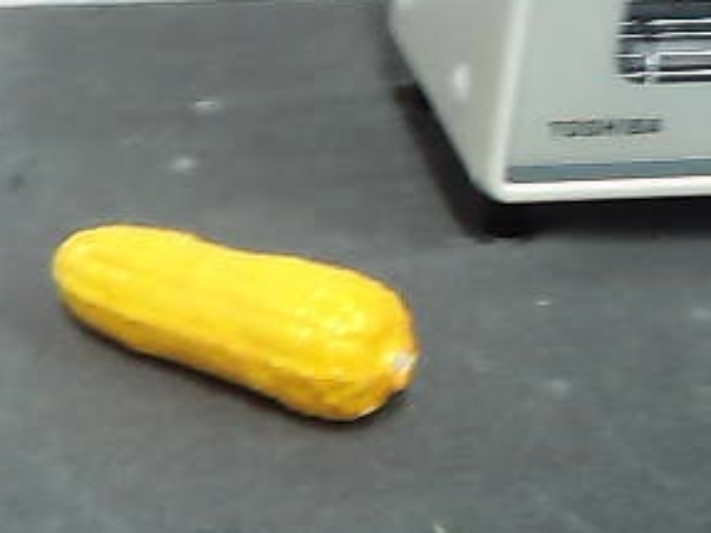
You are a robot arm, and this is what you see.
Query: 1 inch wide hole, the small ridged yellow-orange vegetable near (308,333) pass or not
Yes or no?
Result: no
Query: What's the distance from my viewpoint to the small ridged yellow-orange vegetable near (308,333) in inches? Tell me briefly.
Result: That's 13.1 inches.
